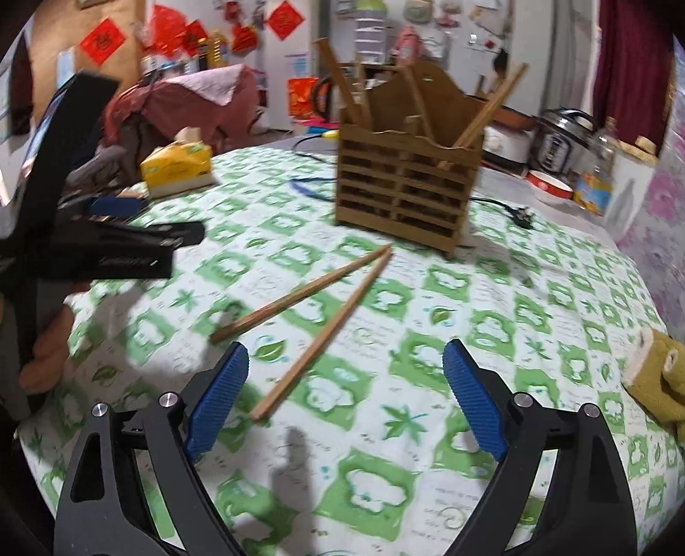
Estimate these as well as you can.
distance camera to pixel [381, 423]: 0.139 m
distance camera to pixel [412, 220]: 0.276 m
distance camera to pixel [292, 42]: 1.684 m
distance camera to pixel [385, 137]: 0.231 m
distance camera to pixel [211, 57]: 1.182 m
